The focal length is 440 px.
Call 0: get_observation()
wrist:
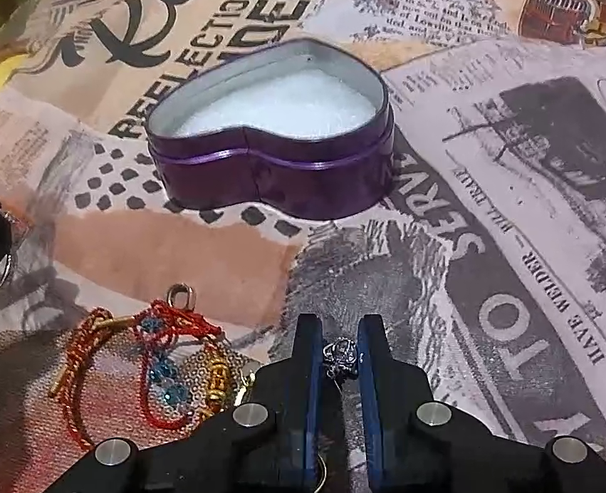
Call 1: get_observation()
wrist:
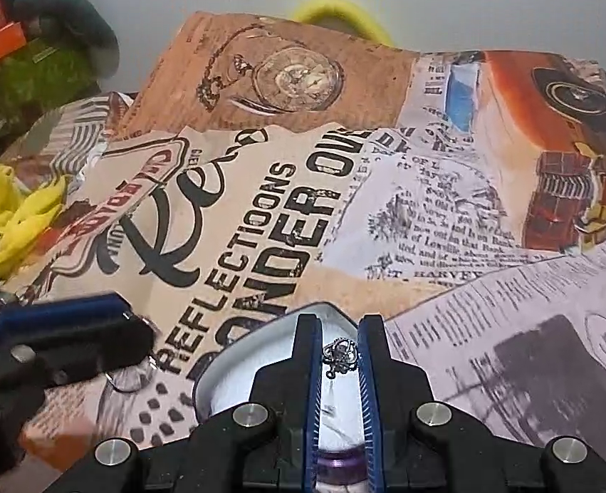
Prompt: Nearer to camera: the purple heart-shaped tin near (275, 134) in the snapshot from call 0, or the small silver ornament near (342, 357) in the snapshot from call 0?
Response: The small silver ornament

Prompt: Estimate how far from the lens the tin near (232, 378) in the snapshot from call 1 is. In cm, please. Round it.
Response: 22cm

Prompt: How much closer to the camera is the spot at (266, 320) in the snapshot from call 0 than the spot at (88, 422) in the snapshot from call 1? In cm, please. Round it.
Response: 8cm

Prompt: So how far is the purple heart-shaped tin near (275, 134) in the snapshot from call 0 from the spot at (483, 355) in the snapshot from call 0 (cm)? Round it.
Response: 10cm

